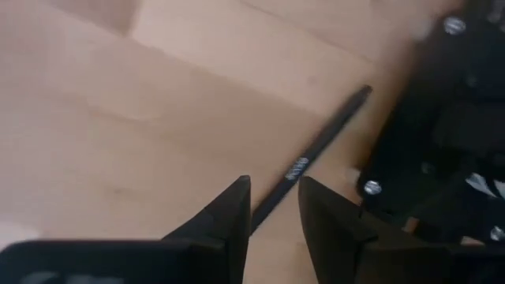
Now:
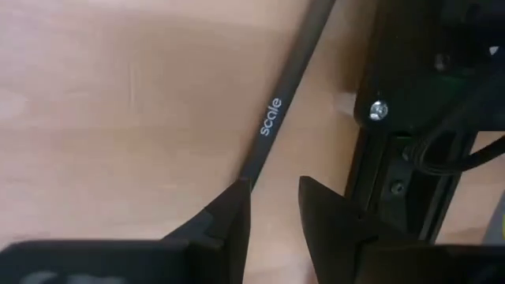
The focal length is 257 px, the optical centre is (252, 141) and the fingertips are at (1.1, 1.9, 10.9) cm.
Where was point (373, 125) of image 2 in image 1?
[367, 196]
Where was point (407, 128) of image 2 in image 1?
[393, 206]
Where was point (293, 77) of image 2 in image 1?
[317, 149]
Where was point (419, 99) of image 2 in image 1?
[405, 188]
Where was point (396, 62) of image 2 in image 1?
[393, 157]
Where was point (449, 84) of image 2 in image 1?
[431, 183]
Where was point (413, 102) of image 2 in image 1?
[400, 189]
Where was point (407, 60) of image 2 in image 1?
[401, 158]
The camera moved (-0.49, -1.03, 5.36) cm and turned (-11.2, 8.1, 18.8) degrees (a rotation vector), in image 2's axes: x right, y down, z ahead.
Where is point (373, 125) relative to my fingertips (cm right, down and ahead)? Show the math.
Same point in image 1: (367, 196)
Lens distortion: small
Without the rotation = (367, 196) rotated by (11.2, -8.1, -18.8) degrees = (328, 113)
Shift in x = 328 - 373 = -45 px
Pixels from centre = 328 - 252 = 76 px
Depth = (focal length * move right - pixels from centre * move ahead) / shift = (257 * (-0.49) - 76 * 5.36) / (-45) = (-125.93 - 407.36) / (-45) = -533.29 / (-45) = 11.9 cm
Right of the camera = (x - centre x) * depth / focal length = (373 - 252) * 11.9 / 257 = 5.6 cm
Down from the camera = (y - centre y) * depth / focal length = (125 - 141) * 11.9 / 257 = -0.7 cm
From the fingertips = (right, down, depth) - fingertips = (5.6, -0.7, 11.9) - (1.1, 1.9, 10.9) = (4.5, -2.6, 1.0) cm
Between the fingers? no
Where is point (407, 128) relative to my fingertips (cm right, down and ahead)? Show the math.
Same point in image 1: (393, 206)
Lens distortion: small
Without the rotation = (393, 206) rotated by (11.2, -8.1, -18.8) degrees = (352, 114)
Shift in x = 352 - 407 = -55 px
Pixels from centre = 352 - 252 = 100 px
Depth = (focal length * move right - pixels from centre * move ahead) / shift = (257 * (-0.49) - 100 * 5.36) / (-55) = (-125.93 - 536) / (-55) = -661.93 / (-55) = 12.0 cm
Right of the camera = (x - centre x) * depth / focal length = (407 - 252) * 12.0 / 257 = 7.2 cm
Down from the camera = (y - centre y) * depth / focal length = (128 - 141) * 12.0 / 257 = -0.6 cm
From the fingertips = (right, down, depth) - fingertips = (7.2, -0.6, 12.0) - (1.1, 1.9, 10.9) = (6.1, -2.5, 1.1) cm
Between the fingers? no
